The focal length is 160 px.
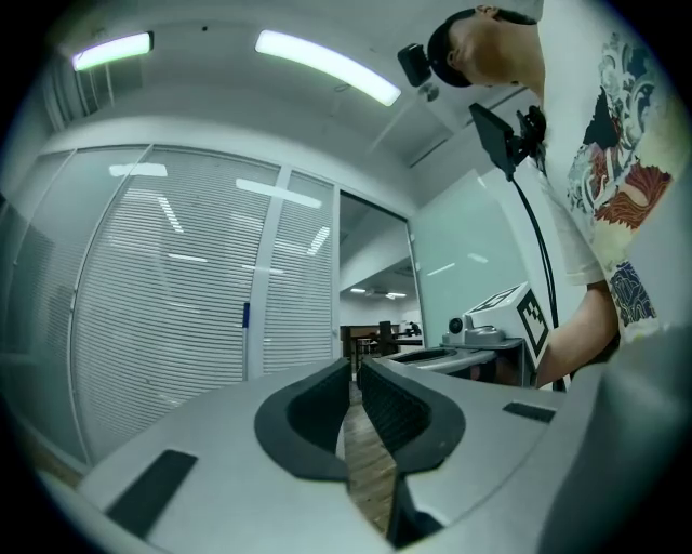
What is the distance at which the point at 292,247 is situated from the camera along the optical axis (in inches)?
41.63

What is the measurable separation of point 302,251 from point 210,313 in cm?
67.4

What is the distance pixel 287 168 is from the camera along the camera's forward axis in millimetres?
1217

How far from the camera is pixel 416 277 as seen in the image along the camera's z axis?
1718 millimetres

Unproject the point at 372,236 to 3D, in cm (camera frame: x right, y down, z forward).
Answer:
(45.9, -81.2, 336.3)

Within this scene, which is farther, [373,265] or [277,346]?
[373,265]

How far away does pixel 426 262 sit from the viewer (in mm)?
1626

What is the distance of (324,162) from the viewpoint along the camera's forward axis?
1462mm

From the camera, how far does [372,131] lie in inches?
79.53

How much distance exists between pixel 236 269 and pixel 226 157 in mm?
1010

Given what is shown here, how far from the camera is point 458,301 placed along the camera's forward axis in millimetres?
1280

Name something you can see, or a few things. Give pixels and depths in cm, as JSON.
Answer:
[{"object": "mop handle", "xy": [245, 315], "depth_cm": 77.5}]

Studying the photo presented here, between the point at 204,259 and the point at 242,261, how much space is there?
22.9cm

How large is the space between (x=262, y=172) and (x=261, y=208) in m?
0.39

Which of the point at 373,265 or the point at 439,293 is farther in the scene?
the point at 373,265

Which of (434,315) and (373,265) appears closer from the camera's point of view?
(434,315)

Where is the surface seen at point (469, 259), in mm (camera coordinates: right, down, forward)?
(1029, -137, 1227)

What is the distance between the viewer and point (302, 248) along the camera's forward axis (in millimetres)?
1095
